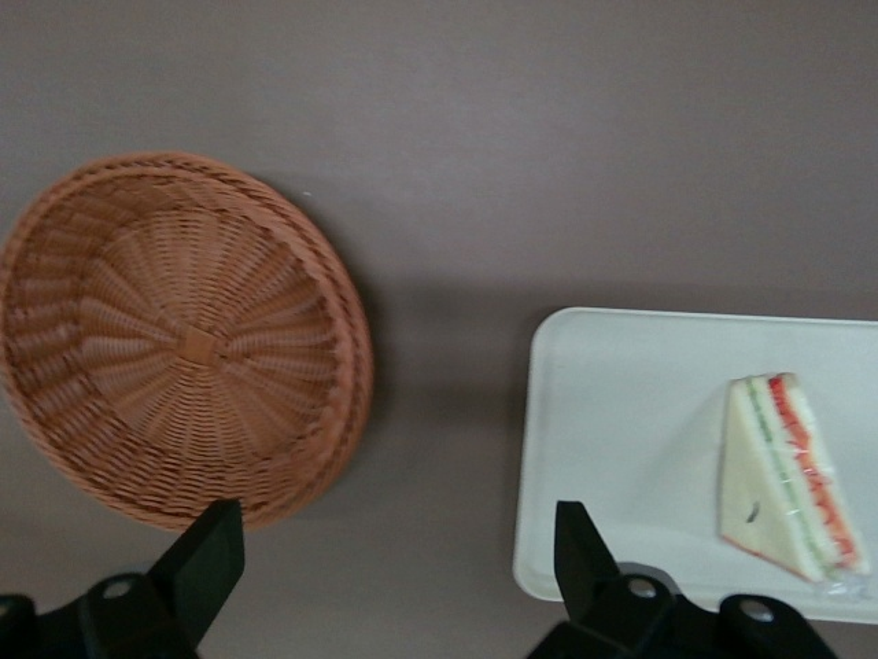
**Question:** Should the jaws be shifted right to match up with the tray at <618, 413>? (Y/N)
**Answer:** Y

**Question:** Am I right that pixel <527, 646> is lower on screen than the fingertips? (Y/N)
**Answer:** Y.

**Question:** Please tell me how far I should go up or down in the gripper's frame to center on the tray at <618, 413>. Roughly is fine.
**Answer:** You'd move 6 cm down.

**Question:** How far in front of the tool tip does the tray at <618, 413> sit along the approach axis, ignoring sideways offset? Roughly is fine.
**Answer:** The tray at <618, 413> is 27 cm ahead.

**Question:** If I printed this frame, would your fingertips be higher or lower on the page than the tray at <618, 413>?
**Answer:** In the frame, the fingertips appear lower than the tray at <618, 413>.

